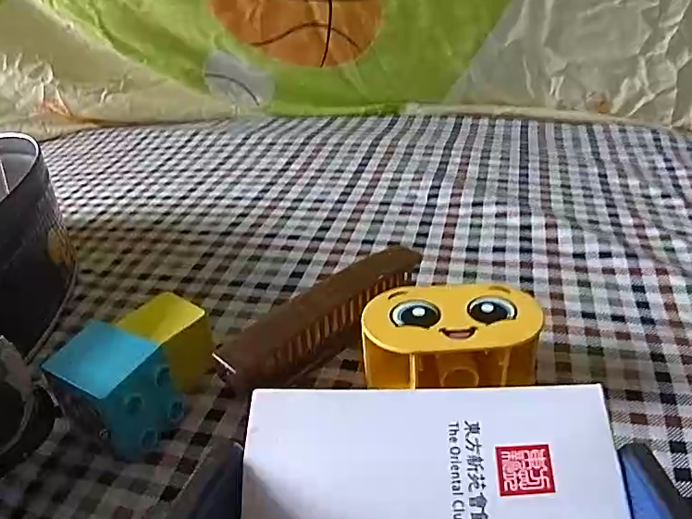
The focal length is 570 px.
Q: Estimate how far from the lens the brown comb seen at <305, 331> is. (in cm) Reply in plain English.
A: The camera sees the brown comb seen at <305, 331> at a depth of 20.1 cm.
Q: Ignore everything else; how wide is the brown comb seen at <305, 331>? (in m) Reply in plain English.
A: The brown comb seen at <305, 331> is approximately 0.027 m in width.
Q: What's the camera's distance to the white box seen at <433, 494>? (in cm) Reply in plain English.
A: The white box seen at <433, 494> lies at roughly 10.1 cm from the camera.
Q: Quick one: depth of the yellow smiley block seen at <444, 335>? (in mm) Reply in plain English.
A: The yellow smiley block seen at <444, 335> lies at roughly 183 mm from the camera.
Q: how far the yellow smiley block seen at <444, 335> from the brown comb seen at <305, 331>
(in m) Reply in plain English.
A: From the yellow smiley block seen at <444, 335> to the brown comb seen at <305, 331> it is 0.052 m.
